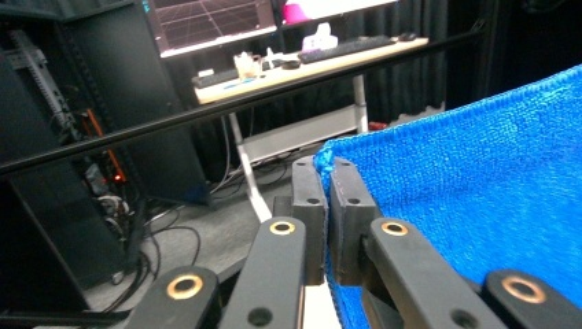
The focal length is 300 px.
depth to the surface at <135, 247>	56.3 inches
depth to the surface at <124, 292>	51.0 inches
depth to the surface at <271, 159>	85.3 inches
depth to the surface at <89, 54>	56.6 inches
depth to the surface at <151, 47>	47.3 inches
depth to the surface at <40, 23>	53.1 inches
